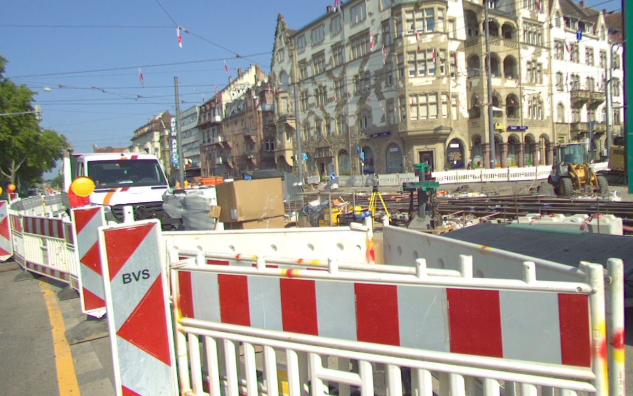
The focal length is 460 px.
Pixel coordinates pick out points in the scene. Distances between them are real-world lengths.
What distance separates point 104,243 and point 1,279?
5.42 metres

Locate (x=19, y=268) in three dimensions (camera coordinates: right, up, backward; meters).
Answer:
(-5.59, -1.28, -9.17)

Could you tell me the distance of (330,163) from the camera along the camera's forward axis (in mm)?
52442

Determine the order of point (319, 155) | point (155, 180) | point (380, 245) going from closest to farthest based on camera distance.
point (380, 245) → point (155, 180) → point (319, 155)

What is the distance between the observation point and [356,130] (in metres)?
47.4

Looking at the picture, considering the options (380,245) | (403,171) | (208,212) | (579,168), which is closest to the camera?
(208,212)

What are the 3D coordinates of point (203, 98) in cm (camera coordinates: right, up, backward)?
(-498, 430, -2082)

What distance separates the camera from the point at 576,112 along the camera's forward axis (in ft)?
169

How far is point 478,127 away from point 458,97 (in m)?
3.25

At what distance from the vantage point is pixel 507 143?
136 feet

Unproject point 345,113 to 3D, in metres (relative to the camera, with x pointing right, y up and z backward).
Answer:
(3.23, 8.77, -48.94)

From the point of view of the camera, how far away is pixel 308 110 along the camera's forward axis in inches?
2215

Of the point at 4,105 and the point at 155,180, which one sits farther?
the point at 4,105

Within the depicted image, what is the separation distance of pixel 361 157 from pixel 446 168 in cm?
767

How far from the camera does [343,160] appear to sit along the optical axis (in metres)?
51.4

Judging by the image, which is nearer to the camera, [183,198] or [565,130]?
[183,198]

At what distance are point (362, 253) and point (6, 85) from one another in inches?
2426

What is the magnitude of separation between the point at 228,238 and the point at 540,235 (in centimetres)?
376

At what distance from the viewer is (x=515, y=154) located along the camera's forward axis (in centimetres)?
4600

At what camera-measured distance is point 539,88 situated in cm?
4423

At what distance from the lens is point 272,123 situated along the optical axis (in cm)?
6091

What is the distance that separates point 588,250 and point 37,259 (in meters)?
7.89

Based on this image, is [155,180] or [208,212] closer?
[208,212]
